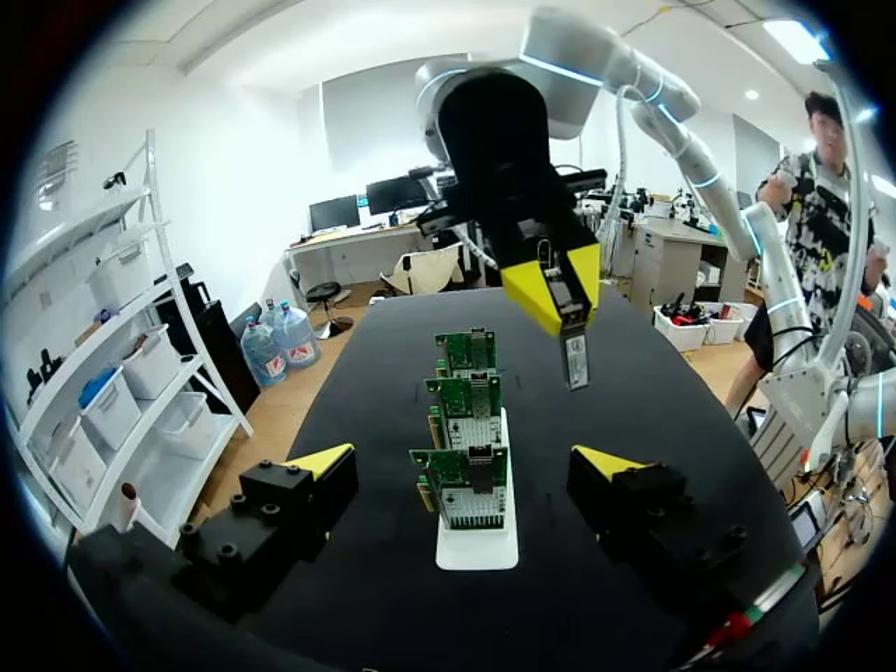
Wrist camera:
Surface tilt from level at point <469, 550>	2°
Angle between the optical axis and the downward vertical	60°
